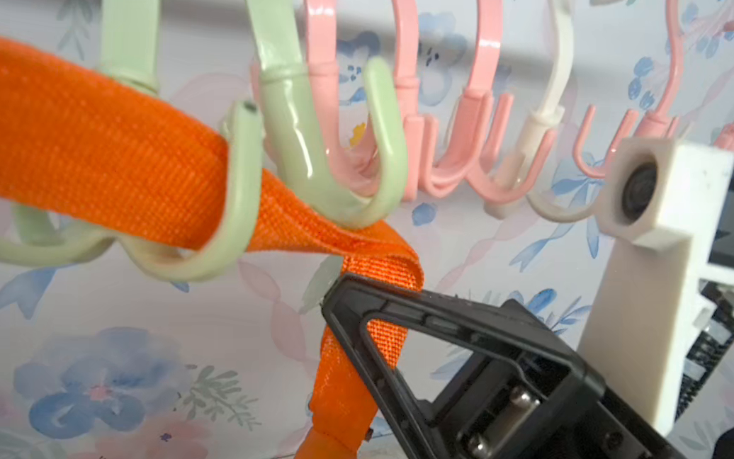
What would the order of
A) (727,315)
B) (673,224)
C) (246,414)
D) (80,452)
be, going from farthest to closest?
1. (246,414)
2. (80,452)
3. (727,315)
4. (673,224)

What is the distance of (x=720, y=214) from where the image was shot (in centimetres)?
14.3

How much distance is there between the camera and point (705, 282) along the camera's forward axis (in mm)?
147

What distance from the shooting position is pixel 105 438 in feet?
1.598

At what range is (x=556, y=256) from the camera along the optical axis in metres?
0.652

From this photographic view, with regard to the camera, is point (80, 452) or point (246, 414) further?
point (246, 414)

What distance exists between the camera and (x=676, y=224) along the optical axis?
0.144m

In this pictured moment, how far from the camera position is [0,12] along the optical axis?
0.308m

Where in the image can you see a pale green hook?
[240, 183]

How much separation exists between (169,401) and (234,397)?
0.071m

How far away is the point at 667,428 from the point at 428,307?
0.083 m

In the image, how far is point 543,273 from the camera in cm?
65.9

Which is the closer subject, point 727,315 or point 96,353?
point 727,315

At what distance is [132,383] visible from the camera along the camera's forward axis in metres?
0.471

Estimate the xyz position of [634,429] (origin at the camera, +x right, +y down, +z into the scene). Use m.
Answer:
(0.083, 0.058, 0.142)

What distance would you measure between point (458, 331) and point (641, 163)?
8.0cm

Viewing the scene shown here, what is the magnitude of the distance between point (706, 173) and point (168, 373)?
485 mm

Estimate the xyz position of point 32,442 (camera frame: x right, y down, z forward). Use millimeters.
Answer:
(-335, 200, 452)
